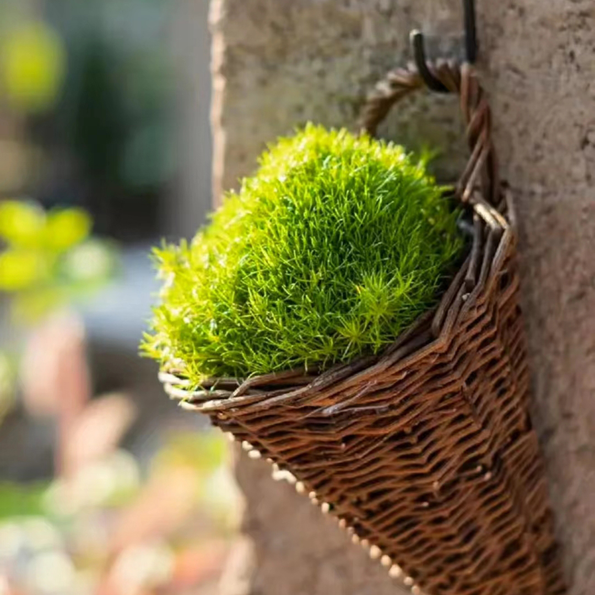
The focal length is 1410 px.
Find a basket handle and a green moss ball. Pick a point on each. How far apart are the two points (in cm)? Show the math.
Basket handle: at (471, 117), depth ≈ 66.7 cm
Green moss ball: at (307, 260), depth ≈ 61.0 cm
Difference in the image plane ≈ 10.4 cm
Depth difference = 66.7 − 61.0 = 5.7 cm
Distance = √(difference in the image plane² + depth difference²) = √(10.4² + 5.7²) = 11.9 cm
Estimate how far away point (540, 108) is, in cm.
68.9
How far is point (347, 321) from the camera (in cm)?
59.9
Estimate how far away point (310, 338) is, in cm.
60.0
